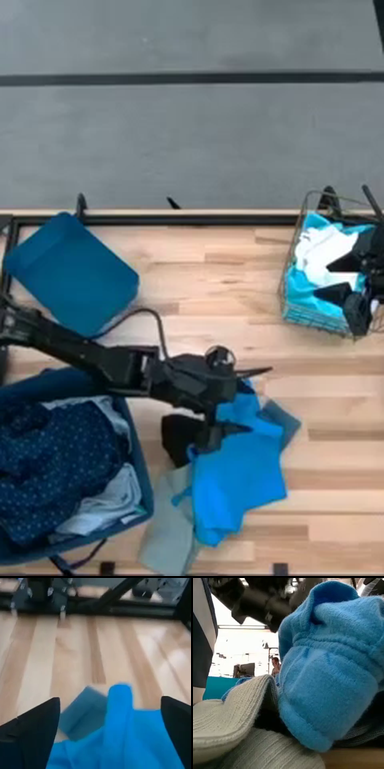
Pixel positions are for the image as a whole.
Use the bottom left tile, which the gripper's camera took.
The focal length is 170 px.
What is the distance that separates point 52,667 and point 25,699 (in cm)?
7.3

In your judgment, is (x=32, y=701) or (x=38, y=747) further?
(x=32, y=701)

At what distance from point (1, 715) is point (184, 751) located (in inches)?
8.57

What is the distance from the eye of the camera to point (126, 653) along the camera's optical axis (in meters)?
0.343

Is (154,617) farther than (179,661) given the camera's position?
Yes

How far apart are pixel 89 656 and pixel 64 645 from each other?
0.187ft

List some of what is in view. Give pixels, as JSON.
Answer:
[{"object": "cloth", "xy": [112, 732]}]

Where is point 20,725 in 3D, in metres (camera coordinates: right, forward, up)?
(-0.030, 0.068, -0.021)

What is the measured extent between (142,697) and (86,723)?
10.4cm

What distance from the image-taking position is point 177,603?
459 mm

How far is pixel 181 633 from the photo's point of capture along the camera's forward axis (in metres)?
0.426

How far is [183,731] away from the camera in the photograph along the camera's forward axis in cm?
8.4

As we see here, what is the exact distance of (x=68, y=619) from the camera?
16.08 inches

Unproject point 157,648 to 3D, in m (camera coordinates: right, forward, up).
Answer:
(0.132, 0.367, 0.053)

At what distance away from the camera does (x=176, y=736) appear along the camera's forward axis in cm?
9.0

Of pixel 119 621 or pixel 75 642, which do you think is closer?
pixel 75 642

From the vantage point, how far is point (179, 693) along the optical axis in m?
0.286

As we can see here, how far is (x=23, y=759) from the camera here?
62 mm
